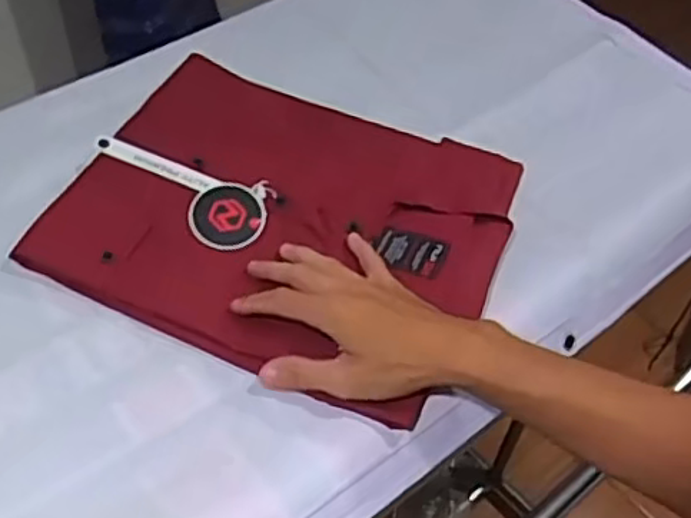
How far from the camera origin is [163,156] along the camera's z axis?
2.191 feet

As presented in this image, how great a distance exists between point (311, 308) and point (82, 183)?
0.743 ft

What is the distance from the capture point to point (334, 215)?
655 millimetres

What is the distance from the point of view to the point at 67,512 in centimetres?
51.1

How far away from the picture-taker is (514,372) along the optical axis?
1.691 ft

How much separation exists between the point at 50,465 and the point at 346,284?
9.04 inches

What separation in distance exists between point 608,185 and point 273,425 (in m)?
0.362

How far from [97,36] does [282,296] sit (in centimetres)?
124.9

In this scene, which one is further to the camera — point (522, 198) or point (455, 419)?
point (522, 198)

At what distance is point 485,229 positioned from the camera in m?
0.652

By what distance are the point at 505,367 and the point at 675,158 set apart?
319mm

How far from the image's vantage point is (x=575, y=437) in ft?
1.681

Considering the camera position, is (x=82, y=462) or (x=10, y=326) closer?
(x=82, y=462)

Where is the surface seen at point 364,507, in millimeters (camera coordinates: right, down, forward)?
(12, 163, 533)

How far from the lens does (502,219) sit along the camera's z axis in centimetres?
64.6

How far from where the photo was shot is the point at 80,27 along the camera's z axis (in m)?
1.667

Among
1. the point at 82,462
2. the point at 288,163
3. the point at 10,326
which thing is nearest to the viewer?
the point at 82,462

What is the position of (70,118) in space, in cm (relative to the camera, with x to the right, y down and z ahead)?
(-23.8, -12.2, 71.1)

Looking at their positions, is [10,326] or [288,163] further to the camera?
[288,163]

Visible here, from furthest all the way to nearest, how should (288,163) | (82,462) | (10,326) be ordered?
(288,163)
(10,326)
(82,462)

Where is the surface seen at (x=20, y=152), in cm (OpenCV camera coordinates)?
(-27.4, -9.0, 69.2)

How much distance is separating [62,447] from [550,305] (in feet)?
1.217

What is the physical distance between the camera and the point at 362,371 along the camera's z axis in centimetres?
53.6
